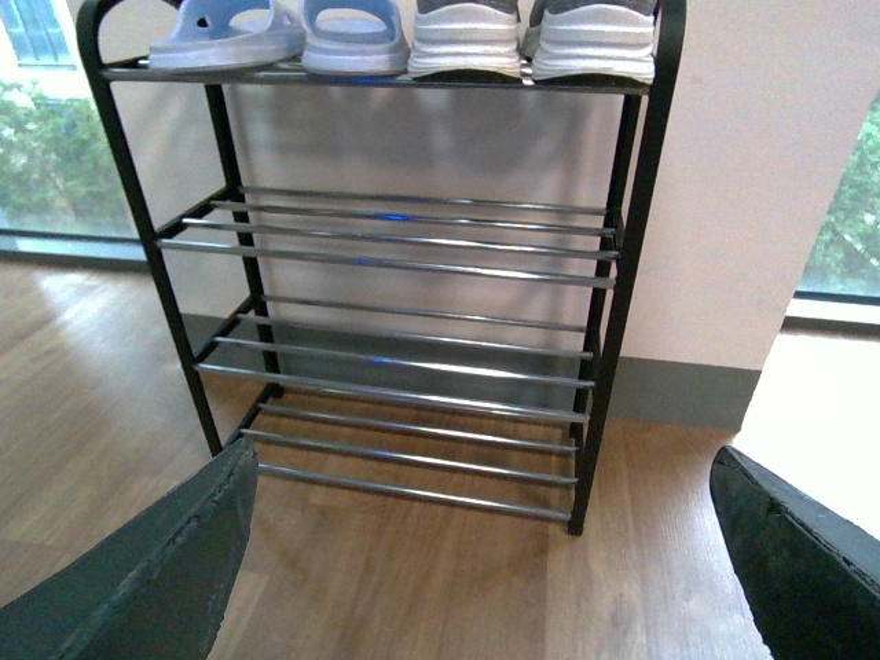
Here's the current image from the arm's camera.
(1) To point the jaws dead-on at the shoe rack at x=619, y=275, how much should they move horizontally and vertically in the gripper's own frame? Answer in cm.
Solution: It's 15.2 cm right and 13.0 cm down.
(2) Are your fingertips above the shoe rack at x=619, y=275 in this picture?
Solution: No.
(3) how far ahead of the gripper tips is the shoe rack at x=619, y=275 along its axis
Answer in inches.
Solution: 15.0 in or so.
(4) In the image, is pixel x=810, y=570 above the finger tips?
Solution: No.
